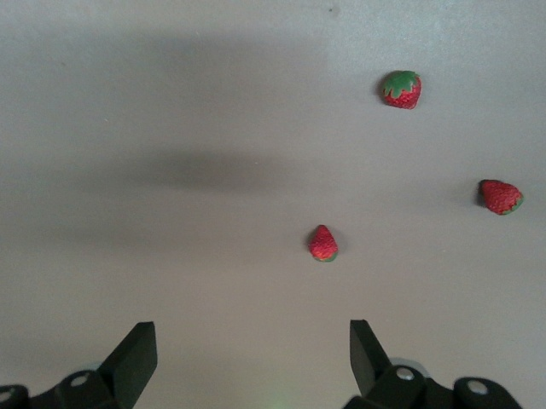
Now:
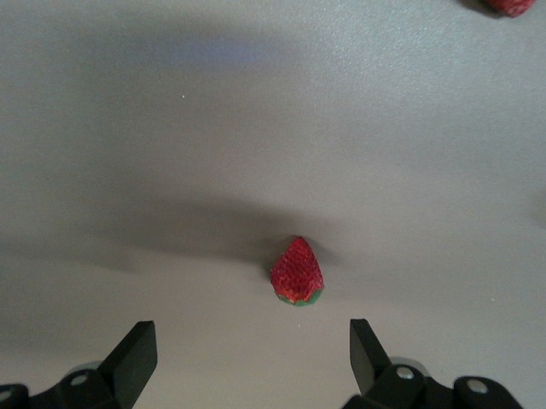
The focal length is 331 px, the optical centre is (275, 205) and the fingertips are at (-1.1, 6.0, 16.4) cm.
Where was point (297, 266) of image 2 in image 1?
[321, 240]
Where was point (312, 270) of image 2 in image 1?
[330, 242]
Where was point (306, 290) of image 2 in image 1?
[327, 253]
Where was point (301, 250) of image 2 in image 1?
[323, 232]
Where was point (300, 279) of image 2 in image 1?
[324, 247]
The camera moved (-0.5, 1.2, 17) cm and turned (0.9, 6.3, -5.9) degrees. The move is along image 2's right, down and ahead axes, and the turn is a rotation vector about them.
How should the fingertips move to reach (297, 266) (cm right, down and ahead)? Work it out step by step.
In image 1: (321, 240)
Lens distortion: small, but there's too little parallax to triangulate reliably
Depth ≈ 18.9 cm
Right of the camera = (x − centre x) × depth ÷ focal length = (297 − 275) × 18.9 ÷ 331 = 1.3 cm
Down from the camera = (y − centre y) × depth ÷ focal length = (266 − 205) × 18.9 ÷ 331 = 3.5 cm
From the fingertips = (right, down, depth) − fingertips = (1.3, 3.5, 18.9) − (-1.1, 6.0, 16.4) = (2.4, -2.5, 2.5) cm
Between the fingers? no
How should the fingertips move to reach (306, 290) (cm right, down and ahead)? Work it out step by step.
In image 1: (327, 253)
Lens distortion: small
Corrected for the turn = (327, 253) rotated by (-0.9, -6.3, 5.9) degrees = (285, 261)
Shift in y = 261 − 290 = -29 px
Pixels from centre = 261 − 205 = 56 px
Depth = (focal length × move down − pixels from centre × move ahead) ÷ shift = (331 × 1.2 − 56 × 17) ÷ (-29) = (397.2 − 952) ÷ (-29) = -554.8 ÷ (-29) = 19.1 cm
Right of the camera = (x − centre x) × depth ÷ focal length = (306 − 275) × 19.1 ÷ 331 = 1.8 cm
Down from the camera = (y − centre y) × depth ÷ focal length = (290 − 205) × 19.1 ÷ 331 = 4.9 cm
From the fingertips = (right, down, depth) − fingertips = (1.8, 4.9, 19.1) − (-1.1, 6.0, 16.4) = (2.9, -1.1, 2.7) cm
Between the fingers? no
